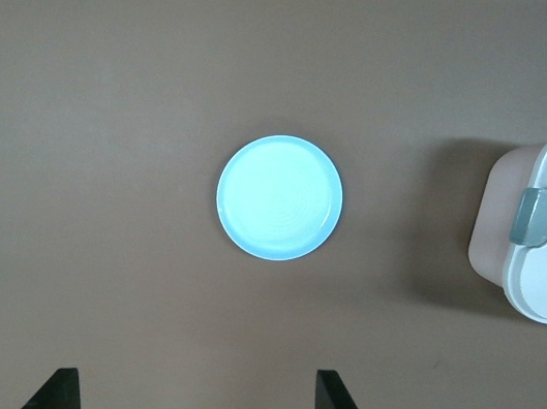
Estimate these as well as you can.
the light blue plate measured width: 7.2 in
